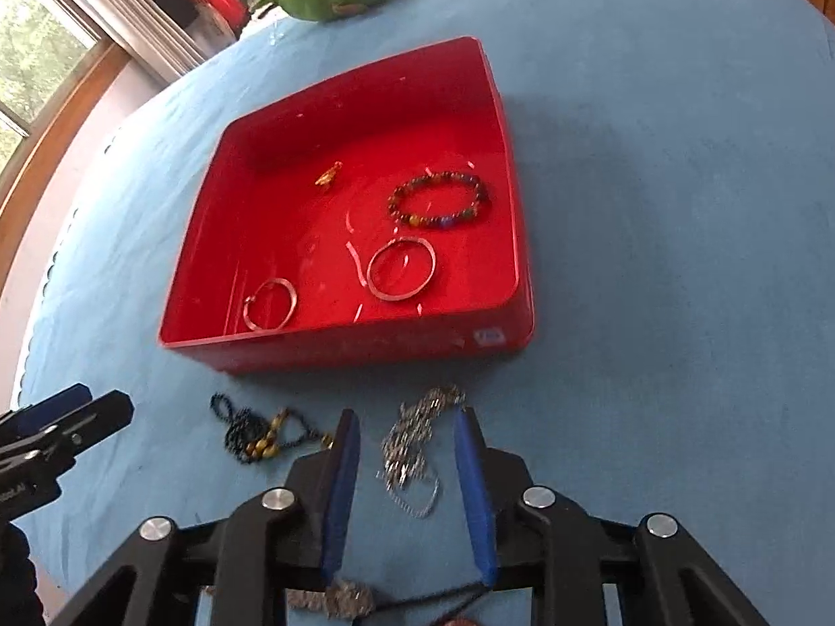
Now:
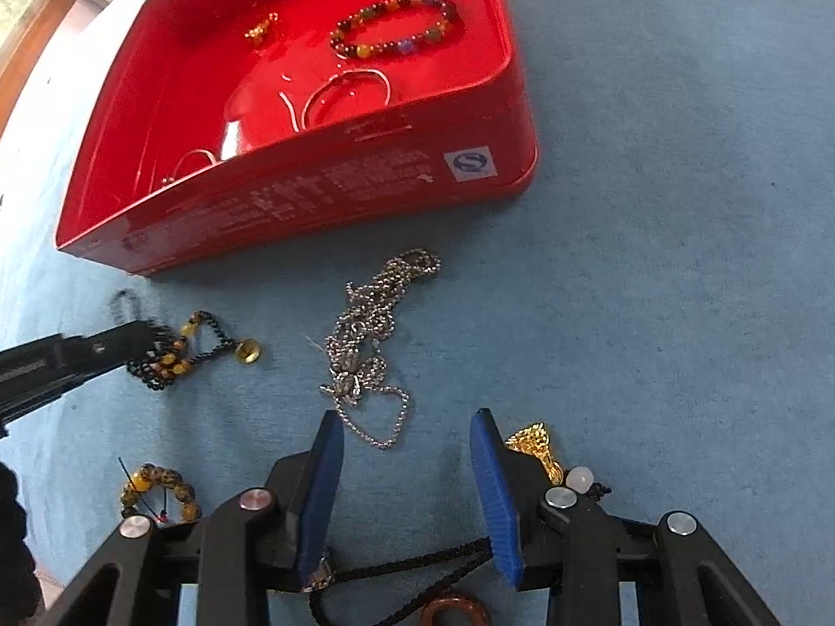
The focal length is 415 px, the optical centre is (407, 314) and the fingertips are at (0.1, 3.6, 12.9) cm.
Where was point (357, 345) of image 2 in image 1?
[405, 447]
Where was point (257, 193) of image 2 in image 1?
[333, 341]
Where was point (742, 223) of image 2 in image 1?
[680, 366]
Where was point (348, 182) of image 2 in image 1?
[402, 340]
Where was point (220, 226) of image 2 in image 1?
[302, 355]
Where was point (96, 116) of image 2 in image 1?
[188, 239]
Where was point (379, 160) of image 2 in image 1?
[426, 331]
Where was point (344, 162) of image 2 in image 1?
[405, 332]
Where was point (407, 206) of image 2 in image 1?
[444, 354]
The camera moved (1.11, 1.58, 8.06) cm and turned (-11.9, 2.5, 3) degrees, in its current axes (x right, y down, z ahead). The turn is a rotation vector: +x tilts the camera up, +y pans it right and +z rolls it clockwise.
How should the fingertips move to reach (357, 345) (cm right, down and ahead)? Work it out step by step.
Match in image 1: (405, 447)
Lens distortion: small
Corrected for the turn = (405, 447) rotated by (11.9, -2.5, -3) degrees = (392, 357)
Disparity in x = 392 - 357 = 35 px
Pixels from centre = 392 - 407 = -15 px
Depth = (focal length * move right - pixels from centre * move ahead) / disparity = (415 * 1.11 - (-15) * 8.06) / 35 = (460.65 - (-120.9)) / 35 = 581.55 / 35 = 16.6 cm
Right of the camera = (x - centre x) * depth / focal length = (357 - 407) * 16.6 / 415 = -2.0 cm
Down from the camera = (y - centre y) * depth / focal length = (345 - 314) * 16.6 / 415 = 1.2 cm
From the fingertips = (right, down, depth) - fingertips = (-2.0, 1.2, 16.6) - (0.1, 3.6, 12.9) = (-2.1, -2.4, 3.7) cm
Between the fingers? no
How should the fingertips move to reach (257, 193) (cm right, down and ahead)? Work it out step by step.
Match in image 1: (333, 341)
Lens distortion: too large to triangulate
Estimated depth ≈ 14.1 cm
Right of the camera ≈ -5.5 cm
Down from the camera ≈ -4.5 cm
From the fingertips = (right, down, depth) - fingertips = (-5.5, -4.5, 14.1) - (0.1, 3.6, 12.9) = (-5.6, -8.1, 1.2) cm
Between the fingers? no
